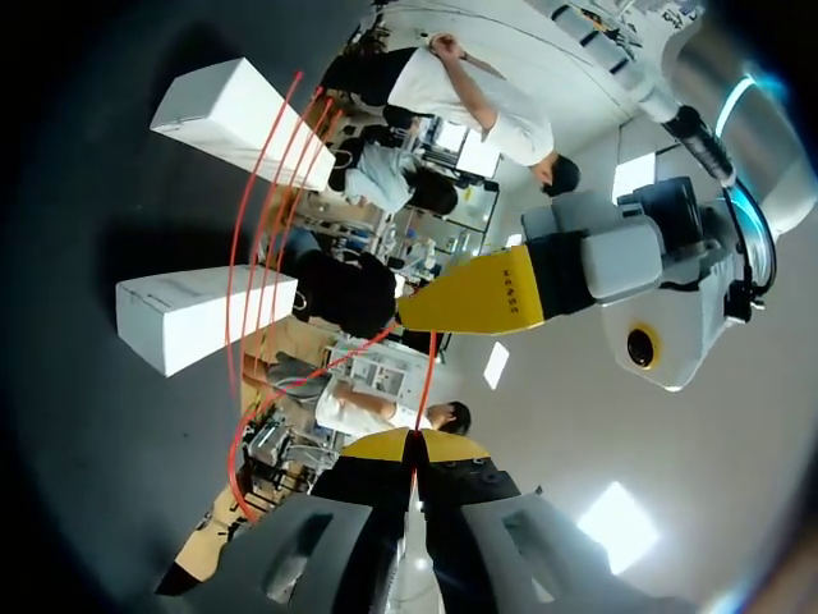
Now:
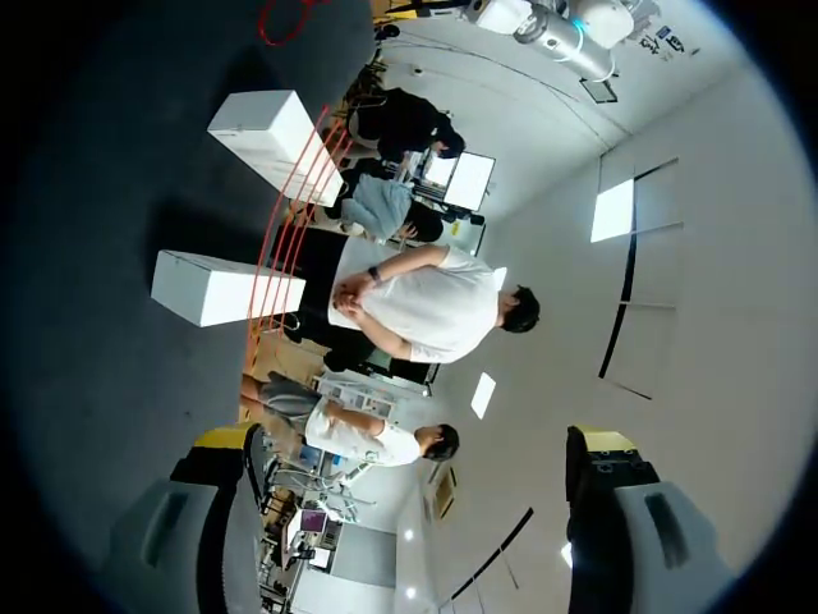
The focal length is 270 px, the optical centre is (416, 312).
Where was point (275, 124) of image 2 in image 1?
[218, 107]
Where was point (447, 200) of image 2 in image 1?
[460, 166]
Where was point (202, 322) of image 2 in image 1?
[167, 372]
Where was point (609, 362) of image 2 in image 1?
hidden
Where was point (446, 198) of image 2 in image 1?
[459, 164]
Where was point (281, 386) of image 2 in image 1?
[290, 368]
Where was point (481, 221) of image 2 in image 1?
[495, 188]
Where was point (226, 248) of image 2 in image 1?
[200, 256]
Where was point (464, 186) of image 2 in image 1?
[477, 151]
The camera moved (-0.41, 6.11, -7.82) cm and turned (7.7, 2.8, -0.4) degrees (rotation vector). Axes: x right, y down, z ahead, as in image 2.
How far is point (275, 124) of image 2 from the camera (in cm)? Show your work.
Match in image 1: (218, 107)
Lens distortion: too large to triangulate
Estimated depth ~ 20.7 cm
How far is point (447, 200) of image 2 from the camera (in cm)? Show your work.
Match in image 1: (460, 166)
Lens distortion: too large to triangulate
Estimated depth ~ 235.3 cm
